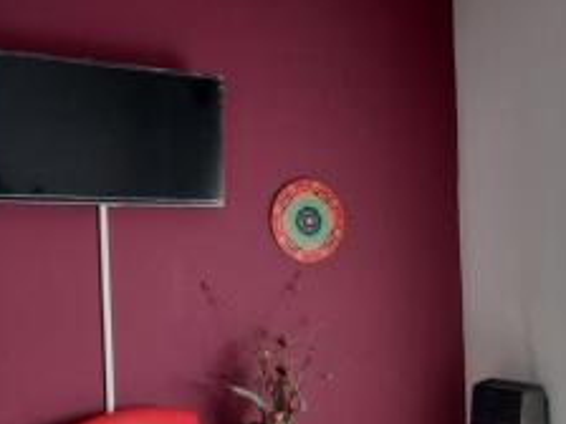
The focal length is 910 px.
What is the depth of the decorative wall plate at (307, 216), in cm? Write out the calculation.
Edge pixels: (307, 177), (307, 264)
True size: about 32.7 cm
Size in pixels = 264 - 177 = 87 px
Distance = focal length * true size / size in pixels = 910 * 32.7 / 87 = 342.0 cm
